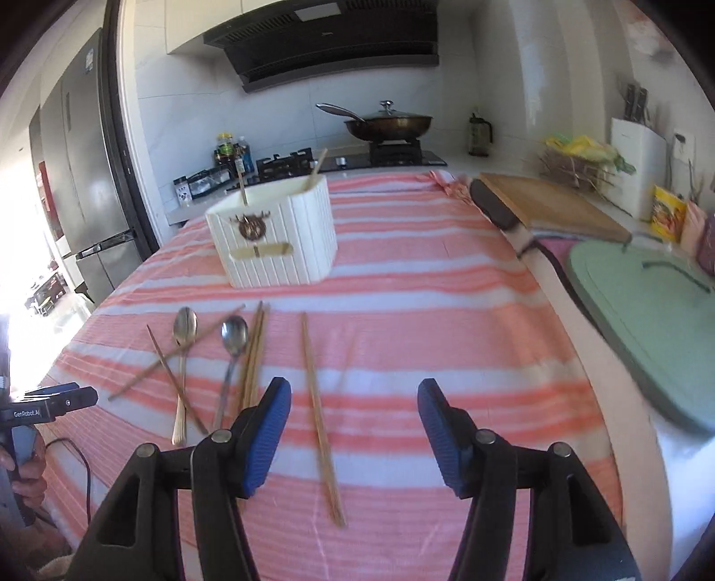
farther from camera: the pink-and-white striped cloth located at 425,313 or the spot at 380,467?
pink-and-white striped cloth located at 425,313
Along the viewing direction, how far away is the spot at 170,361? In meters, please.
0.277
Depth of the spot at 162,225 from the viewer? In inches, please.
32.1
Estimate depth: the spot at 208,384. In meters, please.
0.246
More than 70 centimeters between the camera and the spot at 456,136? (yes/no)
yes
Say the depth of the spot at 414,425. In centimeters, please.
19.2
